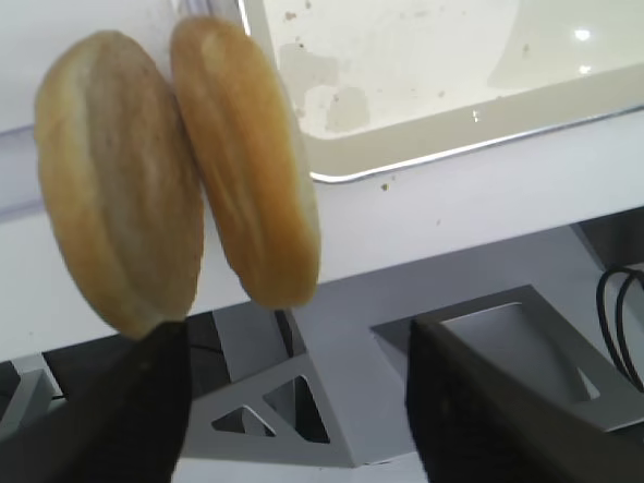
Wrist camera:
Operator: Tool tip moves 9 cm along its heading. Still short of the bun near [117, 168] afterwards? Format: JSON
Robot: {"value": false}
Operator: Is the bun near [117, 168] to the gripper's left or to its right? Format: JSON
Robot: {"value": "left"}
